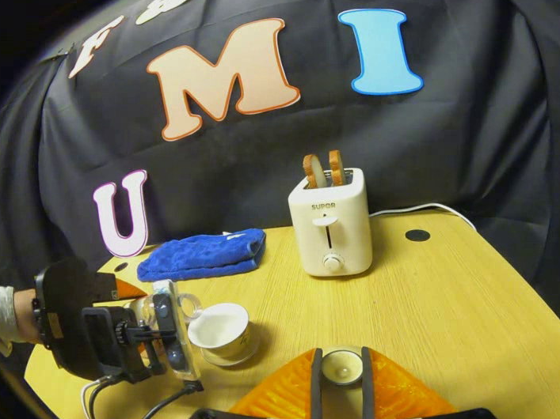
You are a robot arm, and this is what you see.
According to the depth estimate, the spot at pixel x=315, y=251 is 16.3 in from the camera.
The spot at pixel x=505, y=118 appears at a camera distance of 15.8 in.
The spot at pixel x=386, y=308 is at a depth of 12.2 in.
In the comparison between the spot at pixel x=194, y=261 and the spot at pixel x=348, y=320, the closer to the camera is the spot at pixel x=348, y=320.
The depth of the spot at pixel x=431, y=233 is 19.0 in.
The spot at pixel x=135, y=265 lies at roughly 28.1 in from the camera.
